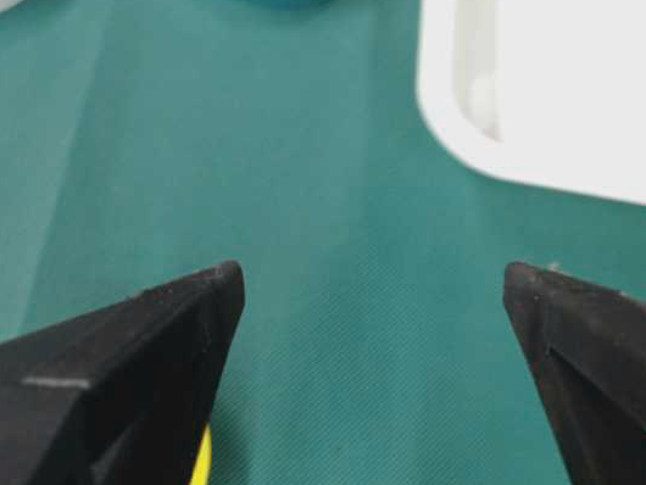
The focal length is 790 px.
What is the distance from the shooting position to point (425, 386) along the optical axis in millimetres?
262

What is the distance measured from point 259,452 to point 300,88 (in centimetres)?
13.8

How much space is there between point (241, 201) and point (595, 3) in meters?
0.18

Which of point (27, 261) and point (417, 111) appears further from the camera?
point (417, 111)

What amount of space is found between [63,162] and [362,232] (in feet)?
0.35

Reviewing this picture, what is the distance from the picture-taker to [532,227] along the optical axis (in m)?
0.29

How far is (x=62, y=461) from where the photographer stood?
0.08 m

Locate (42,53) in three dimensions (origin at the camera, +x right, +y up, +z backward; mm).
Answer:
(-103, 69, -293)

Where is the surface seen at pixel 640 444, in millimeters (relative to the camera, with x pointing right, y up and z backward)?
(48, -31, -119)

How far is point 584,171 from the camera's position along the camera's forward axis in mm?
255

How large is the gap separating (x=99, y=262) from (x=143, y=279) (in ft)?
0.05

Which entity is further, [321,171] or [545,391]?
[321,171]

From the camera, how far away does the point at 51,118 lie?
0.927ft

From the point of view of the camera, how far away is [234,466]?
0.798ft

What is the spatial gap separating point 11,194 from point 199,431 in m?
0.17

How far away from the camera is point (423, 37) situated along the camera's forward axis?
27.1 centimetres

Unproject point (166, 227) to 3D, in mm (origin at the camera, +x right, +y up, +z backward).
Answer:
(-53, 5, -272)

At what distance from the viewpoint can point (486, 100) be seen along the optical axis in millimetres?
313

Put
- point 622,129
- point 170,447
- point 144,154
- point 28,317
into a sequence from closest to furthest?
point 170,447 → point 28,317 → point 144,154 → point 622,129

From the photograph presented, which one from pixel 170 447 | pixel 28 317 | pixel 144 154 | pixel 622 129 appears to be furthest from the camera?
pixel 622 129

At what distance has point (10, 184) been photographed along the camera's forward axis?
27.0 cm

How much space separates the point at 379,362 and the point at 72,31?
0.17m

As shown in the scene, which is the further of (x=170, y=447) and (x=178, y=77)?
(x=178, y=77)
